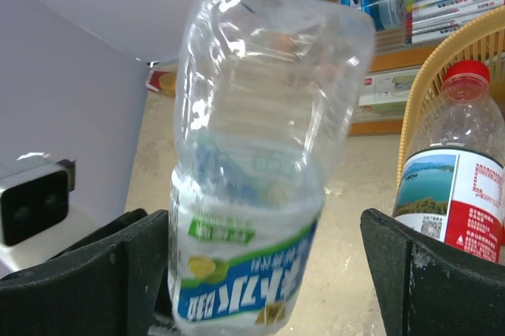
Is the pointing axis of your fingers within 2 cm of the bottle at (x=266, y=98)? no
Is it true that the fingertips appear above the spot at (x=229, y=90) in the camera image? no
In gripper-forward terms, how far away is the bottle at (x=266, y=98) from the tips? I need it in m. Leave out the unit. 0.006
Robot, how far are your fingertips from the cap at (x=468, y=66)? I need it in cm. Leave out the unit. 20.8
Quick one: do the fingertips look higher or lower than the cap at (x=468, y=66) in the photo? lower
